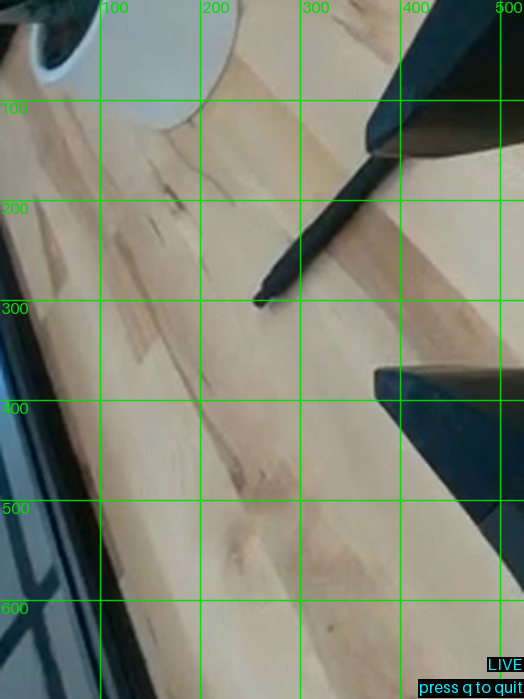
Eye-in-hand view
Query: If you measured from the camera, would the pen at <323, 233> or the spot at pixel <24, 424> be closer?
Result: the pen at <323, 233>
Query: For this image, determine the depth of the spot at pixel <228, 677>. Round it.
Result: 35 centimetres
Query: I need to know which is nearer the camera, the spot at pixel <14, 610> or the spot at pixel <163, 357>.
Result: the spot at pixel <163, 357>
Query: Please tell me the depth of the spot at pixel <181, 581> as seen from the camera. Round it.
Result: 39 centimetres
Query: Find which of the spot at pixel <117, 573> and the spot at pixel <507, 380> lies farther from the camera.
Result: the spot at pixel <117, 573>
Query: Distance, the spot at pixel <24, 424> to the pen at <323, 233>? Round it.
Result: 25 centimetres
